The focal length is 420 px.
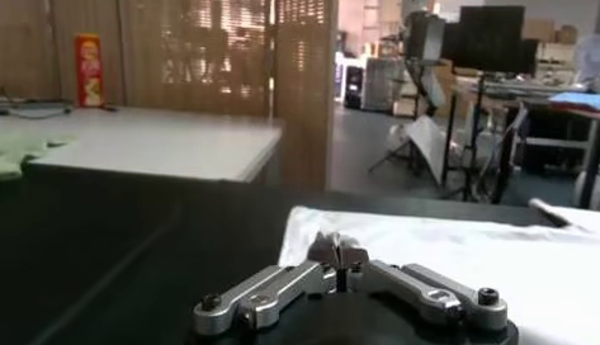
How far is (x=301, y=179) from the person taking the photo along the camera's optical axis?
118.3 cm

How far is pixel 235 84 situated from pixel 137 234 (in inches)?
37.27

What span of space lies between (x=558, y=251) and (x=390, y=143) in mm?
3721

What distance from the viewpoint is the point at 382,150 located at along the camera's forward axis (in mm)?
4190

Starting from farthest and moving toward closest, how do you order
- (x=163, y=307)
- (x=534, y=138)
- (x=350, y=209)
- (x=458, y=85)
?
1. (x=534, y=138)
2. (x=458, y=85)
3. (x=350, y=209)
4. (x=163, y=307)

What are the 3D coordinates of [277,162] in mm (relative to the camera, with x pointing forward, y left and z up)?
(1225, 65, 29)

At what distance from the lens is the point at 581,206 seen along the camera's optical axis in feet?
7.292

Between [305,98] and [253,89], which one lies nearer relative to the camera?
[305,98]

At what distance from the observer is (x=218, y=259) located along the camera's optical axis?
434mm

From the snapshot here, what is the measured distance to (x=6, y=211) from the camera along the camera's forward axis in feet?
1.735

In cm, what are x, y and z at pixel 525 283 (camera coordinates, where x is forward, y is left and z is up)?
(38.7, -21.4, -10.5)

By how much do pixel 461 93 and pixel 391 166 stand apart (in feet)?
3.062

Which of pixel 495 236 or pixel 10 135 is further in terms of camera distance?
pixel 10 135

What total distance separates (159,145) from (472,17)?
1.865 m

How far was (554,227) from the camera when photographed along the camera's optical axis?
53.5cm

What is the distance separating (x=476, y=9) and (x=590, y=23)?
5.612 meters

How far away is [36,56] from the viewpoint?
1.391 meters

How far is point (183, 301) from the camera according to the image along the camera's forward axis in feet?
1.202

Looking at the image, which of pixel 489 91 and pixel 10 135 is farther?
pixel 489 91

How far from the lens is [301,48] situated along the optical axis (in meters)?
1.131

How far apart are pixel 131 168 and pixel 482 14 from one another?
6.503 ft

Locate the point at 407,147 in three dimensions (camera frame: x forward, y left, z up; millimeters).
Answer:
(3810, -1002, 230)

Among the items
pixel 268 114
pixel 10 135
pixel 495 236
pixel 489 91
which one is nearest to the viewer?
pixel 495 236
